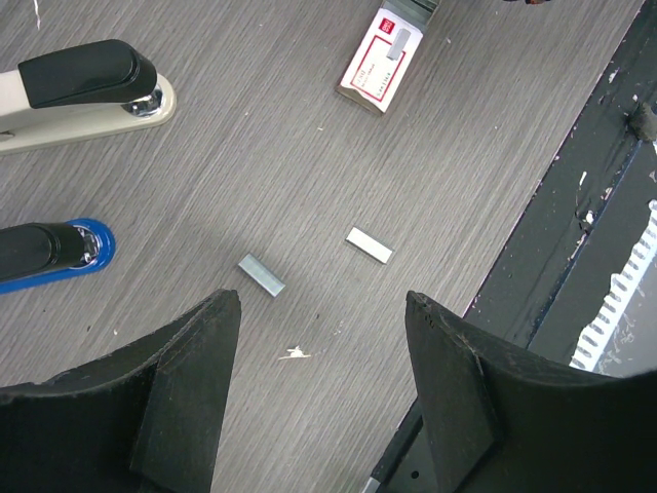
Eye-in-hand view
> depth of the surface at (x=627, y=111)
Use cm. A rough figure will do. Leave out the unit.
35
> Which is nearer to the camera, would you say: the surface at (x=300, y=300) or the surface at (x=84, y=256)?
surface at (x=84, y=256)
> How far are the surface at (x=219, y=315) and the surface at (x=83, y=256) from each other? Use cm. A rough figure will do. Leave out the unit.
16
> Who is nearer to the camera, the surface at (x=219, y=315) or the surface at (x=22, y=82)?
surface at (x=219, y=315)
